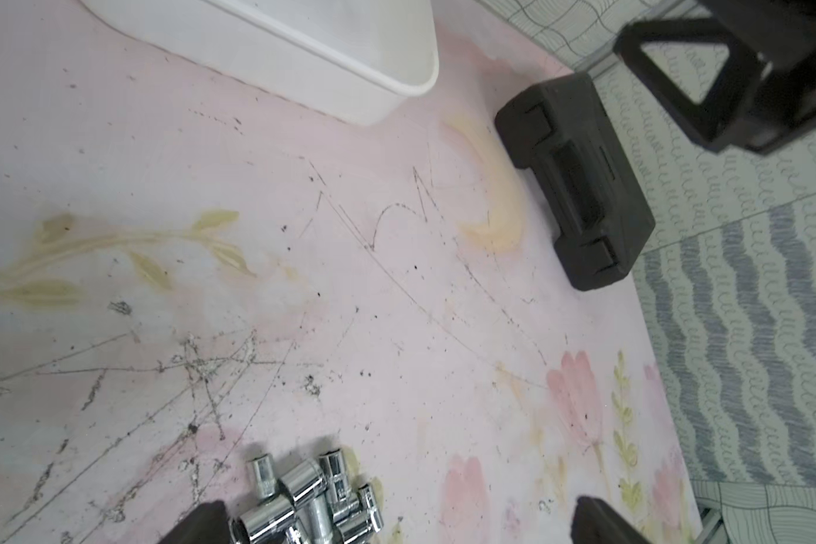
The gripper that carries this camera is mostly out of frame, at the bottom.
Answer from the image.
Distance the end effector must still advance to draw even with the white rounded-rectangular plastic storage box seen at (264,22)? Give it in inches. 7.7 inches.
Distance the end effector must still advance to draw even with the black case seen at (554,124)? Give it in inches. 15.5 inches.
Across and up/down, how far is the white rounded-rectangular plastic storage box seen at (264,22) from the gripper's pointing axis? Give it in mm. Left: 74 millimetres, then up: 118 millimetres.
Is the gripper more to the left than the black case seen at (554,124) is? Yes.
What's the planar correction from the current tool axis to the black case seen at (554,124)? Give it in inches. Right: 6.5 inches, then up: 2.2 inches.
